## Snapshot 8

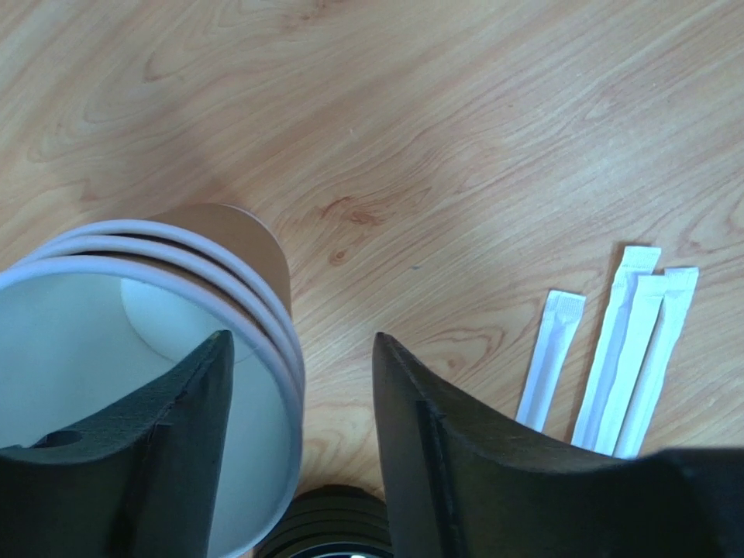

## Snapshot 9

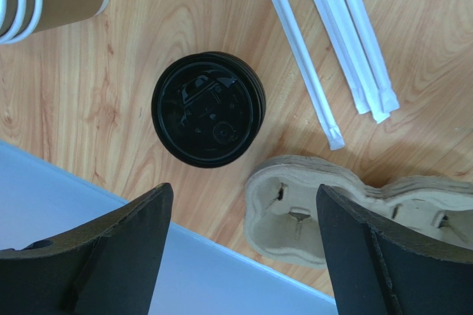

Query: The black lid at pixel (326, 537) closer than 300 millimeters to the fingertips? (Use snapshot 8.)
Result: Yes.
